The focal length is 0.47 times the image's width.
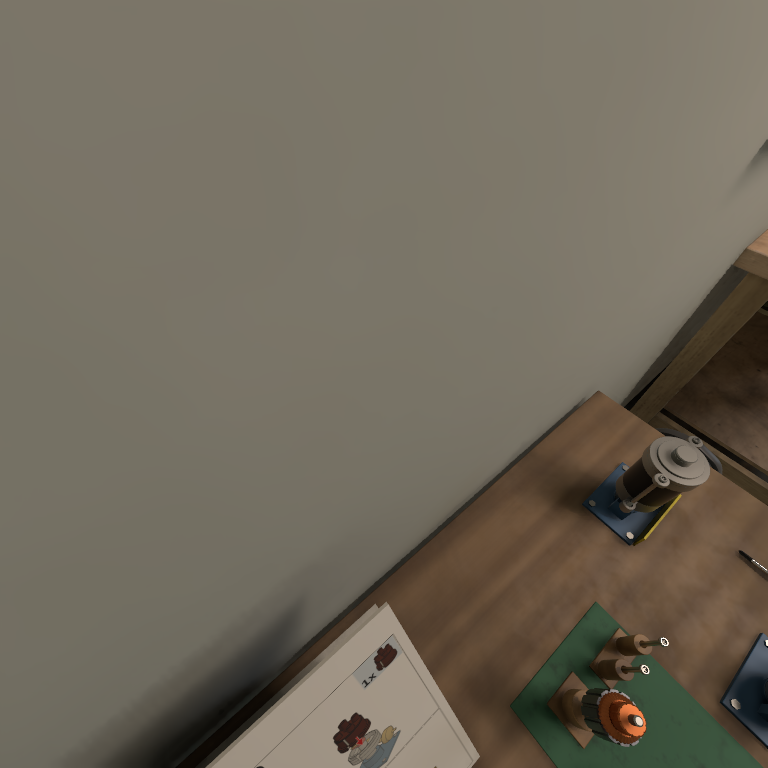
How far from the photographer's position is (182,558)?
197 mm

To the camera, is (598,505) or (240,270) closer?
(240,270)

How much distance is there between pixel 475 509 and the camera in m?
0.600

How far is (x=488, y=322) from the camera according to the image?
0.836 ft

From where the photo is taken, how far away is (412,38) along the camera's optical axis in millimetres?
107

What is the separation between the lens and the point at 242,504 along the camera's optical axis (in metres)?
0.202

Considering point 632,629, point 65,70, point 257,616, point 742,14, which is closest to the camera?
point 65,70

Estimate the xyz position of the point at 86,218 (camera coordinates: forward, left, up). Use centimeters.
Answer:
(8.6, 6.7, 3.7)

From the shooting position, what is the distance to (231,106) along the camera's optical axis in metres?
0.090

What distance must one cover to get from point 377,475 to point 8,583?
0.684 ft

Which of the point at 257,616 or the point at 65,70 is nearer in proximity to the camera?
the point at 65,70

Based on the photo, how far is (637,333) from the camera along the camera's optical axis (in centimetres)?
67.0

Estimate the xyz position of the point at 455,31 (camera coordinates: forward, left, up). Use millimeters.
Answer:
(114, -21, 106)

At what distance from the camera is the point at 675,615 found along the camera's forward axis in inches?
19.85

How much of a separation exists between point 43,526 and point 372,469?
0.190 meters

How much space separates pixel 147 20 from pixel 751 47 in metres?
0.367

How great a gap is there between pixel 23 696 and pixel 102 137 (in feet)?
0.837

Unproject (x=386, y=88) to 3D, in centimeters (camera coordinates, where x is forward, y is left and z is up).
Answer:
(11.2, -0.1, 8.7)

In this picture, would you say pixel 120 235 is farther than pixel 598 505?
No

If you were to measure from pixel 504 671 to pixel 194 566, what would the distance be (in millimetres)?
451

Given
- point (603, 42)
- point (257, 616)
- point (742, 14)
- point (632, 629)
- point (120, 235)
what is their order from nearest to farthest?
point (120, 235), point (603, 42), point (742, 14), point (257, 616), point (632, 629)

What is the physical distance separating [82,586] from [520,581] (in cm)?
52.8

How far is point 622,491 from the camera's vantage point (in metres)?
0.551
